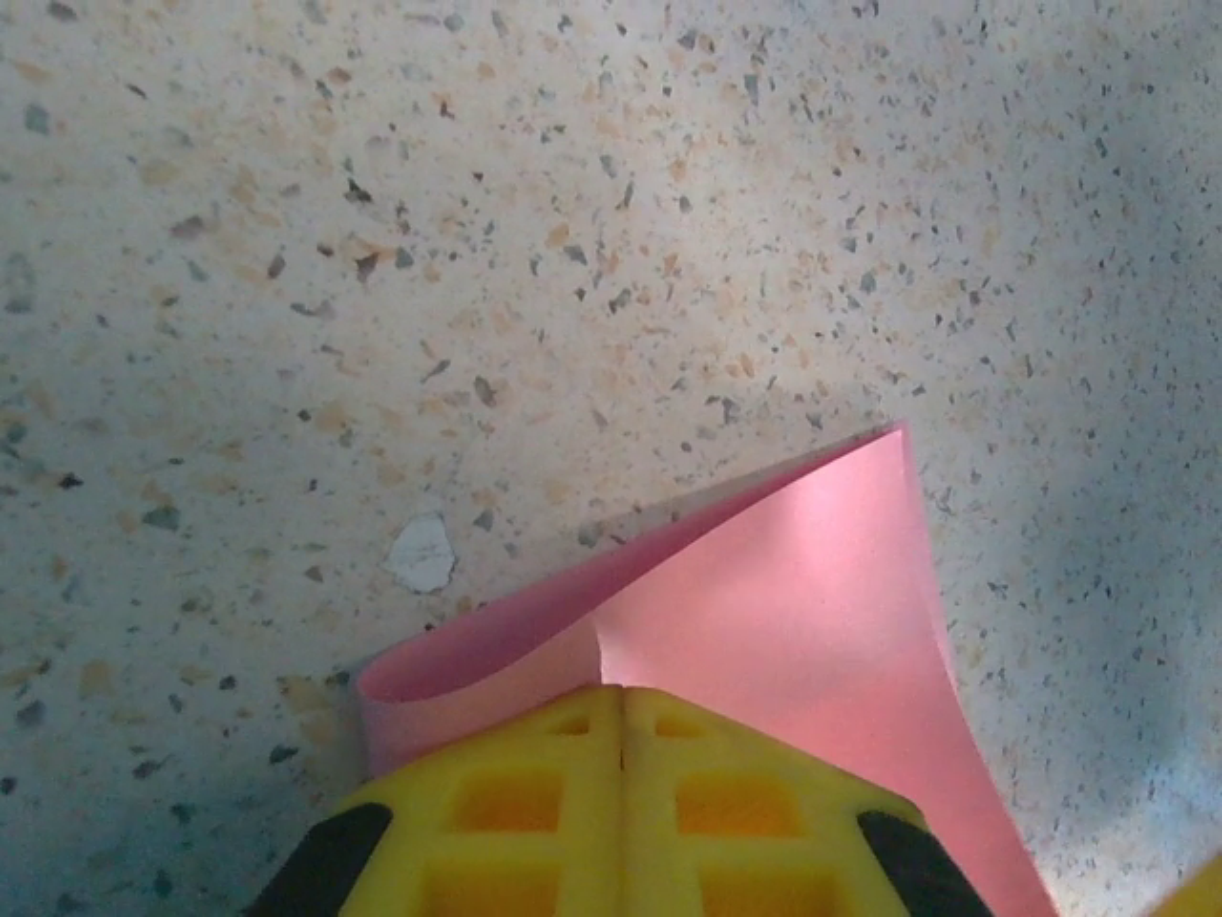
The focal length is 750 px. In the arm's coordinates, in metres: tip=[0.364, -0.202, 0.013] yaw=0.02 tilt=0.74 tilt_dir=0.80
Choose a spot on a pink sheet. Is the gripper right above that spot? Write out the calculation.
Pink sheet: pixel (783, 610)
Spot straight below the gripper: (607, 723)
Error right in the image ≈ 0.030 m
Error up in the image ≈ 0.012 m
Image right, in the arm's axes = (cos(yaw), sin(yaw)) = (cos(0.02), sin(0.02)) = (1.000, 0.020)
Image up, in the arm's axes = (-sin(yaw), cos(yaw)) = (-0.020, 1.000)
Move = error right × image right + error up × image up = 0.030 × (1.000, 0.020) + 0.012 × (-0.020, 1.000) = (0.030, 0.013) m
New position = tip + move = (0.364, -0.202) + (0.030, 0.013) = (0.394, -0.189) m
Distance to move = √(0.030² + 0.013²) = 0.033 m
Lined up (within 0.02 m)? 0.033 ≥ 0.02, so no
